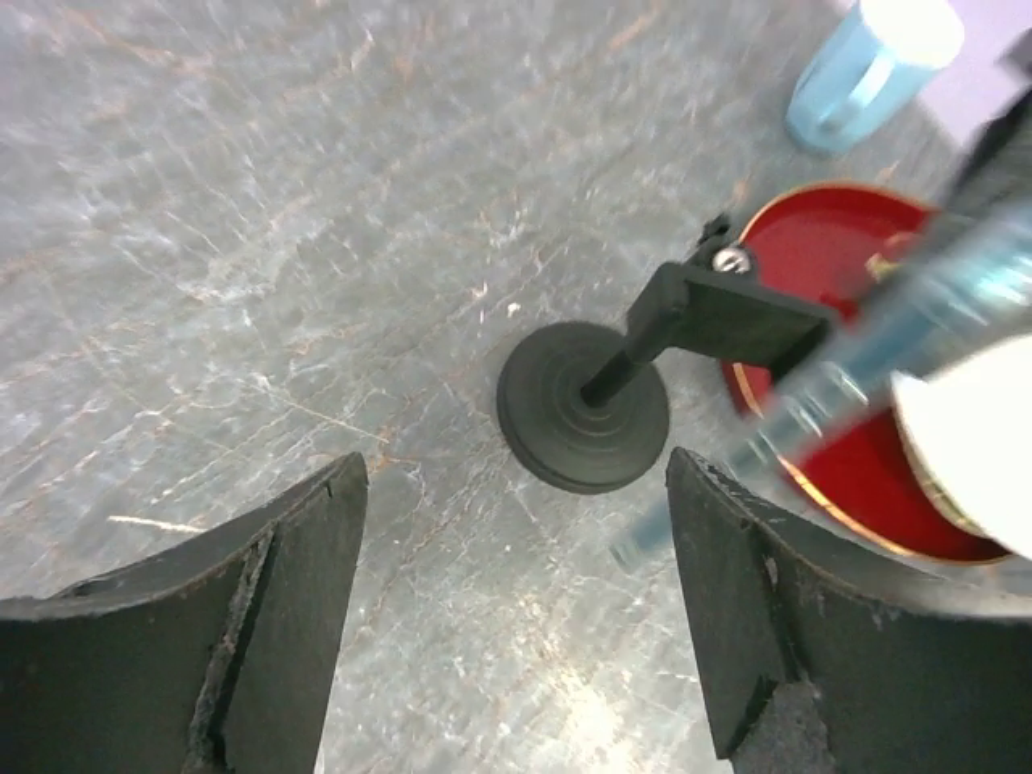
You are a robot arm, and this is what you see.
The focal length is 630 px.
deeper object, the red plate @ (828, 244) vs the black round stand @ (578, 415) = the red plate
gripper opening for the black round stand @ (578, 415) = 11.0 cm
